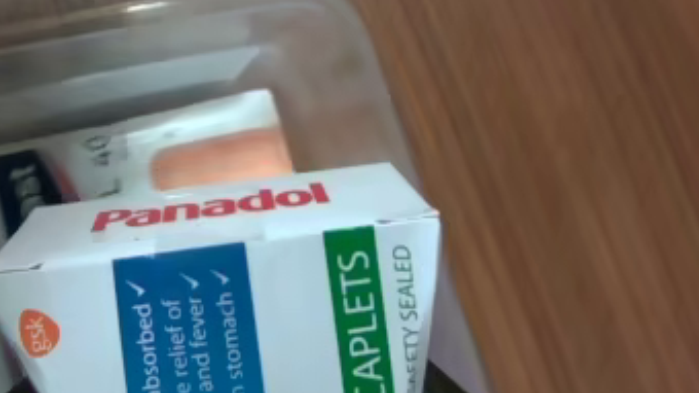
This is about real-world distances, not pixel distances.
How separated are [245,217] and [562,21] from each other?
35.4 centimetres

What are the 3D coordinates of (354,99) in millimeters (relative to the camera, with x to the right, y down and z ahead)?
(2, -47, 321)

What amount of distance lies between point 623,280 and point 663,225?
46 millimetres

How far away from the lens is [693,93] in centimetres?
43.0

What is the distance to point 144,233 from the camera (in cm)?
7.7

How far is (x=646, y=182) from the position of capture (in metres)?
0.399

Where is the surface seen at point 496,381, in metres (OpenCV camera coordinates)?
(0.067, 0.085, 0.333)

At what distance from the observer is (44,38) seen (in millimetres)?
256

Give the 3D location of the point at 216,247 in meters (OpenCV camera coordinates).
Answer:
(-0.014, 0.006, 0.072)

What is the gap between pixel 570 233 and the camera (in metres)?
0.369

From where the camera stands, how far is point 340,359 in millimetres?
76

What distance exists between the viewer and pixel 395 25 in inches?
13.35

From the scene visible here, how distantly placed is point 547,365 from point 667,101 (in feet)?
0.587

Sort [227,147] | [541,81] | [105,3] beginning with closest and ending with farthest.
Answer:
[227,147], [105,3], [541,81]

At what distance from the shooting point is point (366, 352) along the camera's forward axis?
0.250ft

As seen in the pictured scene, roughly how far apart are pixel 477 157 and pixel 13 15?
0.230m

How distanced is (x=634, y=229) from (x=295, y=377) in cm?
35.2

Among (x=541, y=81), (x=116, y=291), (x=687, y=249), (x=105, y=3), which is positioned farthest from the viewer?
(x=687, y=249)

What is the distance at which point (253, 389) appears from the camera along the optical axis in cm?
7.5

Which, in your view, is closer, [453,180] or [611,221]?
[453,180]

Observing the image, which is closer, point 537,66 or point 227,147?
point 227,147

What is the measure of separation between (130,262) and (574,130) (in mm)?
347
